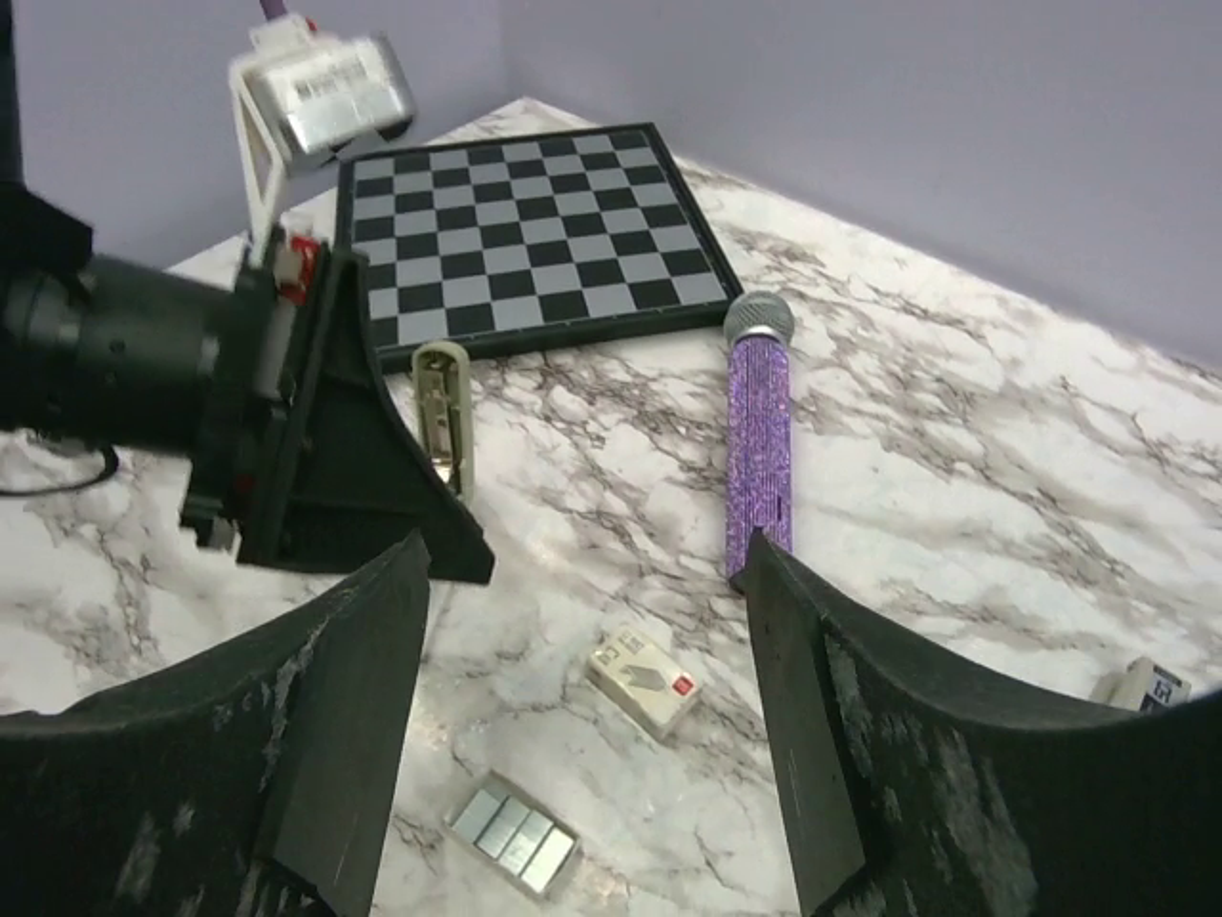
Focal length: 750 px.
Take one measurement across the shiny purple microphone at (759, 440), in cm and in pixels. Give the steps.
True size ≈ 3.8 cm
Endpoints: (728, 440), (789, 440)
Size in pixels = 789 - 728 = 61 px
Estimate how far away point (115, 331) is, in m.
0.20
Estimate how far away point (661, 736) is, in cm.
37.2
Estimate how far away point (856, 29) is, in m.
0.59
